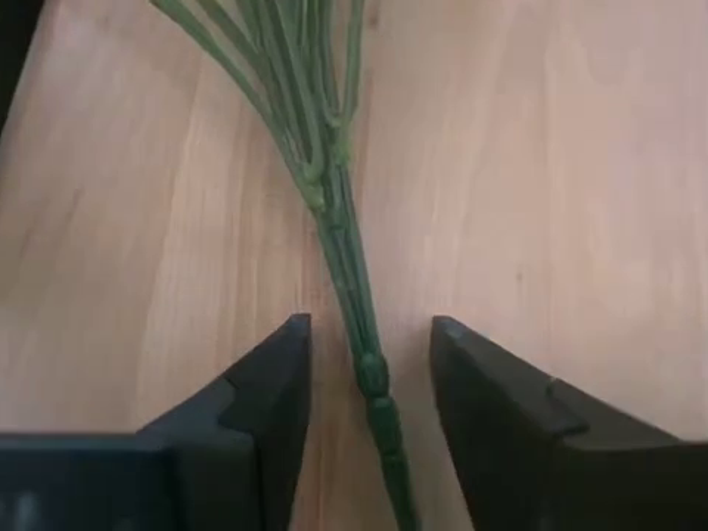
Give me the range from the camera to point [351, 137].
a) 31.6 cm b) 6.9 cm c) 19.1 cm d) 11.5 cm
d
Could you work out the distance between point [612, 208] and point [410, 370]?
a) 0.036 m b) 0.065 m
b
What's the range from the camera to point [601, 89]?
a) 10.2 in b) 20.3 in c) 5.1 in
c
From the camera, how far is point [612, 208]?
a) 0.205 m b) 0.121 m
b
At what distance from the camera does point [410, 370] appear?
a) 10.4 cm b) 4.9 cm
a
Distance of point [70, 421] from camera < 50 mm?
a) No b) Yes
a
